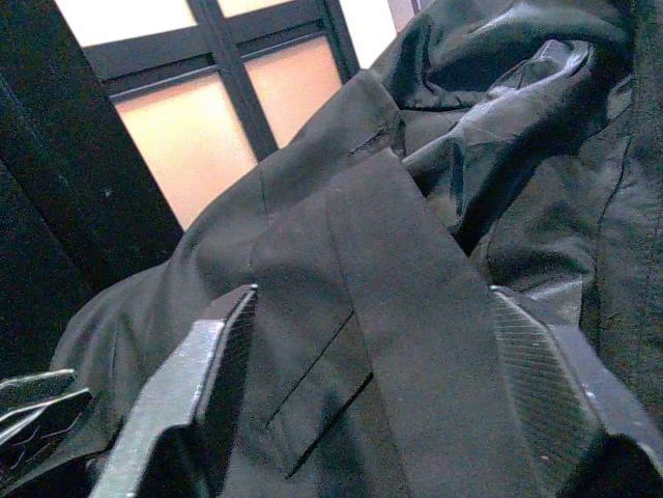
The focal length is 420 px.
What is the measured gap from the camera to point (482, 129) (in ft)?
0.548

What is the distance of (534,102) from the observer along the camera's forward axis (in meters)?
0.166

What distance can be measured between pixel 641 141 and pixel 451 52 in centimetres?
11.3

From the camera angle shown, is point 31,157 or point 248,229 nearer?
point 248,229

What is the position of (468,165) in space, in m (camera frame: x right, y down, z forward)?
(0.054, -0.031, 0.166)

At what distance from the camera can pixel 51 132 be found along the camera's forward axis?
44.6cm

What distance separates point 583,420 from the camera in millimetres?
70

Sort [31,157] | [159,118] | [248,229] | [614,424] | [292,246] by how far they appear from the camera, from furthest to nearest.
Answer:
[159,118] → [31,157] → [248,229] → [292,246] → [614,424]

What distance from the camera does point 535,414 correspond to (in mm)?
84

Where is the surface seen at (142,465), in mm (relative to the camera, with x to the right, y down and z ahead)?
(-27, 32, 60)

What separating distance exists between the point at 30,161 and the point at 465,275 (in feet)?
1.600

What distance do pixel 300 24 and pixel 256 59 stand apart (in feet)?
0.465

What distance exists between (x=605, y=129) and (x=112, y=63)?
71.0 centimetres

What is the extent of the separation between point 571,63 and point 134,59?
2.283 feet

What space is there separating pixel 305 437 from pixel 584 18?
0.210 meters

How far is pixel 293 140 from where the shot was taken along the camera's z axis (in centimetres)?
26.5

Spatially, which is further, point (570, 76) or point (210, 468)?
point (570, 76)

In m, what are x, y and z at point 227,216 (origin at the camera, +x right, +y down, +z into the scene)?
(-0.060, -0.015, 0.241)

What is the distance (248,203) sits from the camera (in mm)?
245

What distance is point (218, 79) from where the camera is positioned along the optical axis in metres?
0.797

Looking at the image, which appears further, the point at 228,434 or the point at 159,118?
the point at 159,118

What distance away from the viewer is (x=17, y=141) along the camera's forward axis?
0.435 meters

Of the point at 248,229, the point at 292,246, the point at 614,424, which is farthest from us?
the point at 248,229
